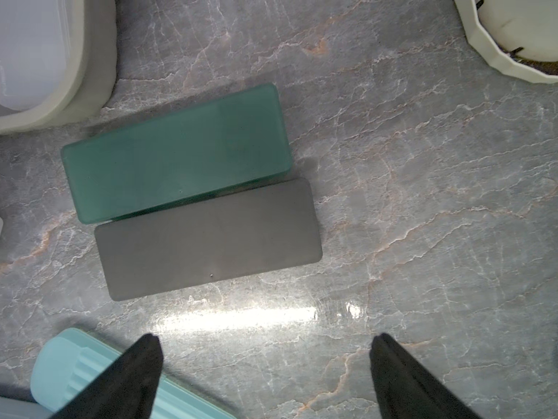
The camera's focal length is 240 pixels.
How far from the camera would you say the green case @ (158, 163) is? 201 mm
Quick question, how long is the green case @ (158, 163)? 188 mm
